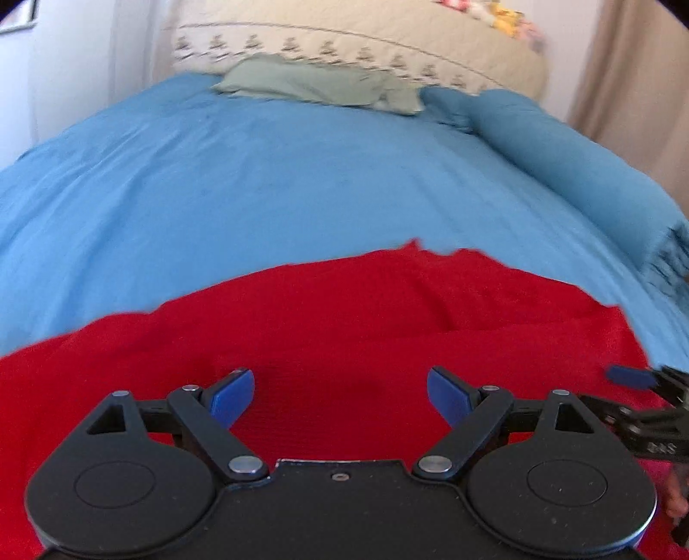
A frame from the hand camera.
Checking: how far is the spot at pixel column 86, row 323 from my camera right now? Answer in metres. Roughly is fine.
0.17 m.
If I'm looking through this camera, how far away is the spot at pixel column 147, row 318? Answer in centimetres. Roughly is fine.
19 cm.
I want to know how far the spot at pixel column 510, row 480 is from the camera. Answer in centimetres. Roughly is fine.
5 cm.
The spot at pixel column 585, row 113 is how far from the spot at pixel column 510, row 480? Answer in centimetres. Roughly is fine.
159 cm.
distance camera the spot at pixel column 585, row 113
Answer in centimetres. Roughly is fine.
91 cm.
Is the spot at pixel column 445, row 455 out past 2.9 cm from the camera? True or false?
True.
